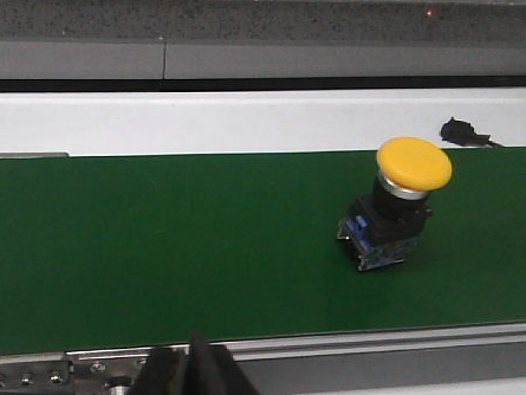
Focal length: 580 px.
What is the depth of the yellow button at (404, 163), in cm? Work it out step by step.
True span ≈ 3.6 cm
Opposite edges: (378, 163), (450, 163)
Span in the image = 450 − 378 = 72 px
Distance from the camera = focal length × true span ÷ span in the image = 580 × 3.6 ÷ 72 = 29.0 cm
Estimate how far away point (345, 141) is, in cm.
53.3
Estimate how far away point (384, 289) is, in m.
0.34
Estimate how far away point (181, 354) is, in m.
0.12
